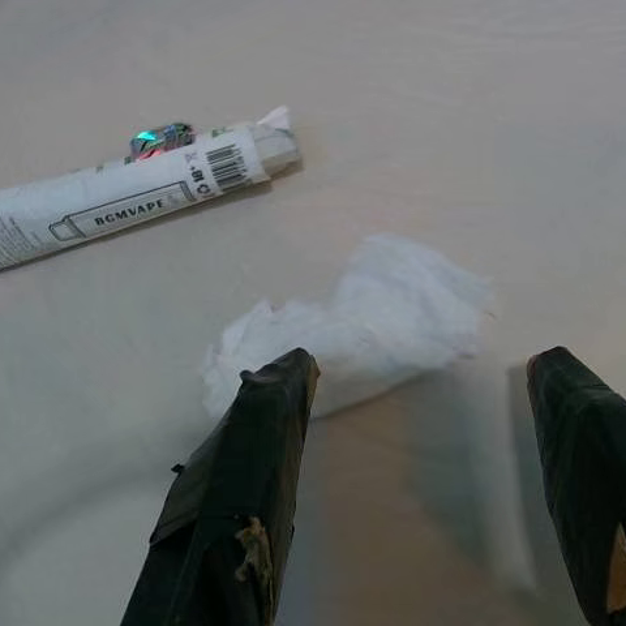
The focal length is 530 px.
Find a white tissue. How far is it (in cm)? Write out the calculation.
Pixel: (402, 313)
Edges: (205, 387), (471, 274)
Span in pixels = √((471 − 205)² + (387 − 274)²) = 289 px
Real span ≈ 6.7 cm
Depth = focal length × real span / span in pixels = 530 × 6.7 / 289 = 12.3 cm
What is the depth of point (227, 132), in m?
0.16
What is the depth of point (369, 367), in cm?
11.3
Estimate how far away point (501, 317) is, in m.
0.12
